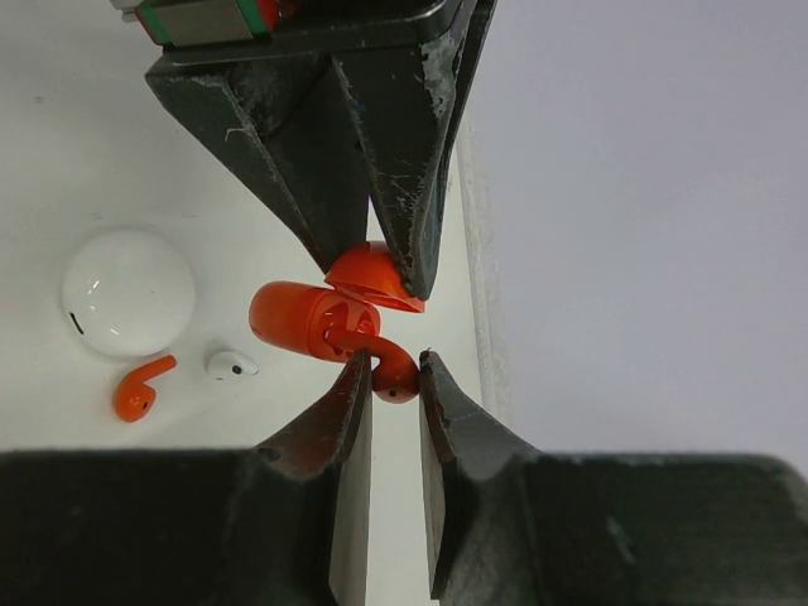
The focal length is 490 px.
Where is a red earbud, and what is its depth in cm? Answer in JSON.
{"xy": [133, 400], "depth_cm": 18.9}
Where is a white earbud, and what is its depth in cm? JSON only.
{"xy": [225, 365], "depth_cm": 22.9}
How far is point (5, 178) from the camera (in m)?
0.16
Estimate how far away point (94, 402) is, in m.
0.18
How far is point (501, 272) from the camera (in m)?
0.55
